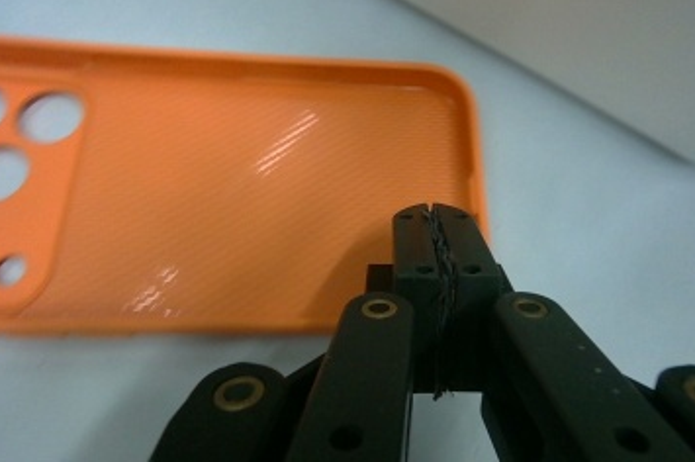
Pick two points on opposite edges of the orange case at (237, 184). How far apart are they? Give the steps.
Actual size ≈ 12.3 cm
Endpoints: (26, 184), (482, 184)
Size in pixels = 482 - 26 = 456 px
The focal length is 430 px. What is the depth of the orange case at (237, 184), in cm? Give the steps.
Distance = focal length × actual size / size in pixels = 430 × 12.3 / 456 = 11.6 cm
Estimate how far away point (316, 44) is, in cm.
13.5
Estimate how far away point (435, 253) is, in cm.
8.2
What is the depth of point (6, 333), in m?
0.101
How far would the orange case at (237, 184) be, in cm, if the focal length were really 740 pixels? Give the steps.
Distance = focal length × actual size / size in pixels = 740 × 12.3 / 456 = 20.0 cm
